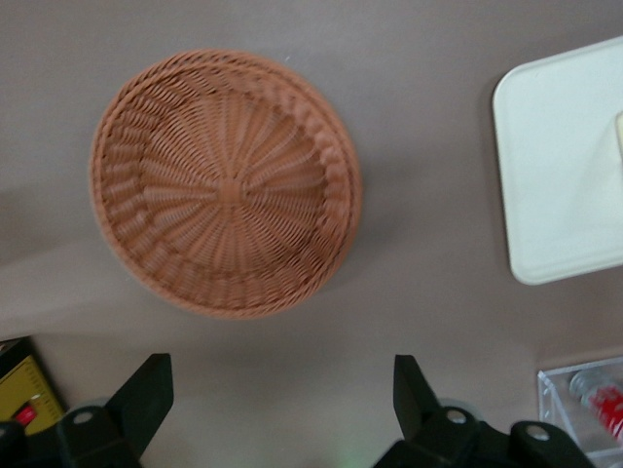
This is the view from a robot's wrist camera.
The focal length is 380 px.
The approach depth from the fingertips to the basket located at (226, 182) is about 30.1cm.
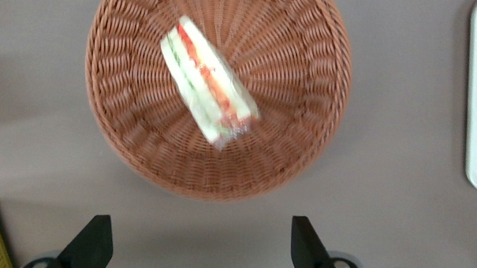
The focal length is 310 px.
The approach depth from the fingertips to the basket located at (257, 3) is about 22.2cm.
